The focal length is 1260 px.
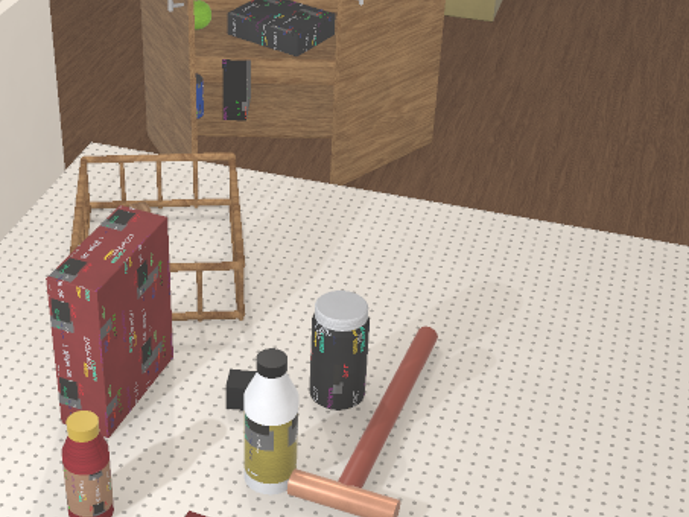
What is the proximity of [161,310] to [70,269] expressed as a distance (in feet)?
0.52

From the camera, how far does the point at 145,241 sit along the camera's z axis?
4.261ft

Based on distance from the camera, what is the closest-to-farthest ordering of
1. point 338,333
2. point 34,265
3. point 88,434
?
point 88,434 → point 338,333 → point 34,265

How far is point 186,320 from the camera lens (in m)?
1.50

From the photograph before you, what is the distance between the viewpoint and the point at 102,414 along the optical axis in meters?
1.31

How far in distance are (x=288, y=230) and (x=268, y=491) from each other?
492 millimetres

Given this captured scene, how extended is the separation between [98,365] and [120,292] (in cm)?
7.8

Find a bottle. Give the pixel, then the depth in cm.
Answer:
[269, 425], 122.1 cm

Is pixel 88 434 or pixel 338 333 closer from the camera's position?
pixel 88 434

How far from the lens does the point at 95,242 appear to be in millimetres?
1291

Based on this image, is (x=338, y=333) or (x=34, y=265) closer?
(x=338, y=333)

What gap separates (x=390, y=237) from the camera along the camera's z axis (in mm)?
1675

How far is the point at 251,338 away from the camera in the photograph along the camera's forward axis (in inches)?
58.40

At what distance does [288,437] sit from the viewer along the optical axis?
4.063 ft

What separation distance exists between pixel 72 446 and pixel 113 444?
14.9cm

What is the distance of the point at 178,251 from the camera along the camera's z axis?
64.05 inches

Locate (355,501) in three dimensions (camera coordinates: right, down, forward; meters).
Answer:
(0.010, 0.238, 1.240)

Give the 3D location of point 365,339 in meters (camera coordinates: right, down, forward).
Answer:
(0.022, 0.086, 1.342)
